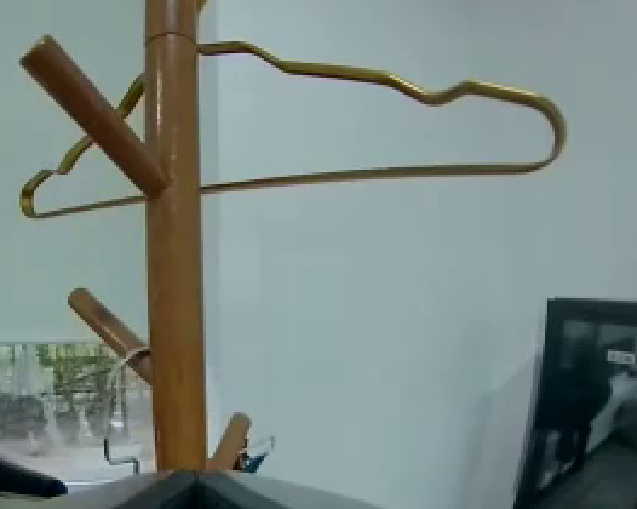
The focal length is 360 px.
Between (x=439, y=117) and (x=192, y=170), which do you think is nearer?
(x=192, y=170)

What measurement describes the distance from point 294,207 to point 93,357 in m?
0.742

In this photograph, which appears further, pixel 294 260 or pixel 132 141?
pixel 294 260

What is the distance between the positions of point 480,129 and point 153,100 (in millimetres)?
1327

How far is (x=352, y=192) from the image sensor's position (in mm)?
953

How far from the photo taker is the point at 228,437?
255 mm

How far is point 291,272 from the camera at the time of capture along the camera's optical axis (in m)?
0.841

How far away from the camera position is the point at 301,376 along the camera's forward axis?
0.842 m

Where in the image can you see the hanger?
(381, 173)

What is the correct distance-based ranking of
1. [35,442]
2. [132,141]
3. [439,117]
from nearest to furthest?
[132,141], [35,442], [439,117]

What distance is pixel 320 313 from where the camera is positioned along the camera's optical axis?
2.879 feet

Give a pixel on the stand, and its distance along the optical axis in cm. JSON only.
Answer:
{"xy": [175, 173], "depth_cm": 18.4}

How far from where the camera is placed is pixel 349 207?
0.944 metres

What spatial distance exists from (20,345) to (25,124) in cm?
58.9

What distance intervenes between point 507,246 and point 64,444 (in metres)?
1.626

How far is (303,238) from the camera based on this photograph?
86.5 cm

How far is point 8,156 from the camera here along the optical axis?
27.45 inches

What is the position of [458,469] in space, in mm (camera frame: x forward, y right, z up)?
(1161, 516, -701)

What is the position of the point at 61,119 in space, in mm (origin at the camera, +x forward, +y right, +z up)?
(779, -642, 380)
